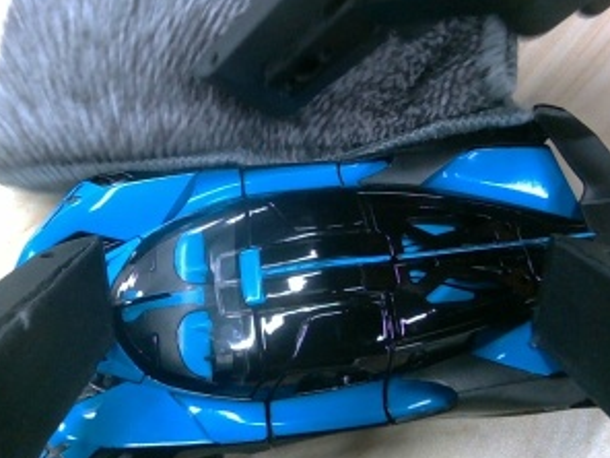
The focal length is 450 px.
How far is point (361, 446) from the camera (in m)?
0.108
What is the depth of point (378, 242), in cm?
9.3
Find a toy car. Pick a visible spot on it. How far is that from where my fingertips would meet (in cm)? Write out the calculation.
Where the fingertips would meet: pixel (316, 254), depth: about 11.4 cm
Toy car: pixel (324, 283), depth: about 8.9 cm
Forward = object depth - fingertip depth = 8.9 - 11.4 = -2.5 cm
Right of the fingertips: about 0.0 cm
Down from the fingertips: about 0.4 cm
Total distance = sqrt(forward^2 + right^2 + down^2) = sqrt((-2.5)^2 + 0.0^2 + 0.4^2) = 2.5 cm
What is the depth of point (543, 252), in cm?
9.9
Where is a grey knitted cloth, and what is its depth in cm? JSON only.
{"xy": [104, 106], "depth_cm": 10.9}
